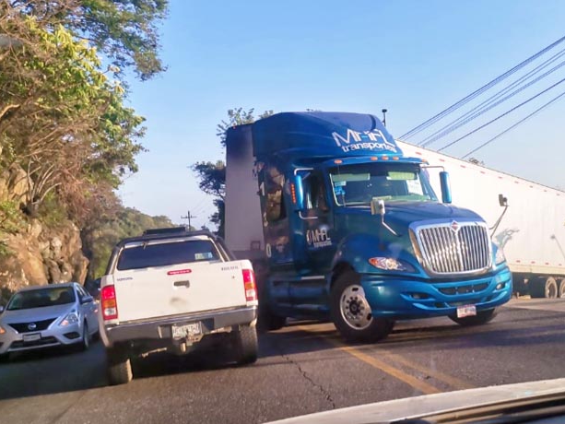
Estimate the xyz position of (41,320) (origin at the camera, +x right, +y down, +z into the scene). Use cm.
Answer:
(-465, 209, 1288)

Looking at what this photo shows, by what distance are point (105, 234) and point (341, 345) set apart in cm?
5101

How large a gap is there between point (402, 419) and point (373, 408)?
20.8 inches

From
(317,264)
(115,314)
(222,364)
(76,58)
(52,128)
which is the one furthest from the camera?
(52,128)

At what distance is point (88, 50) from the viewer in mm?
15784

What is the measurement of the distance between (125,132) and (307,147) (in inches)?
822

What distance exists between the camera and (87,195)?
108 feet

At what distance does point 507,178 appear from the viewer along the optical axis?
60.9 feet

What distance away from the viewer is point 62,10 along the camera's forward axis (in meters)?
18.2

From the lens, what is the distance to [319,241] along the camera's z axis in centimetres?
1062

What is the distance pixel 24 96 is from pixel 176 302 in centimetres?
1603

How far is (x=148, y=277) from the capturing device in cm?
779

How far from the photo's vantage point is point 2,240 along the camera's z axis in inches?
946

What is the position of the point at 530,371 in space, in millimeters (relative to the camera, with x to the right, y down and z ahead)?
(2515, 1614, 6521)

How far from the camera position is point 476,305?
9.16 metres

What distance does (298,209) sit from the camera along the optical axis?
10.9 meters

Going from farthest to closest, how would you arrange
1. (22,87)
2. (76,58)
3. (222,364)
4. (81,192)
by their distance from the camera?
(81,192), (22,87), (76,58), (222,364)

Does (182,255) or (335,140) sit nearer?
(182,255)

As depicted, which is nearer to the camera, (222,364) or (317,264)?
(222,364)

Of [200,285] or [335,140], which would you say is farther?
[335,140]

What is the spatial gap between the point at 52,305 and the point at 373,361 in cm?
856

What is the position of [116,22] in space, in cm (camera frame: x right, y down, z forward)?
(-561, -642, 2245)

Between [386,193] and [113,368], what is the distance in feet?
16.7
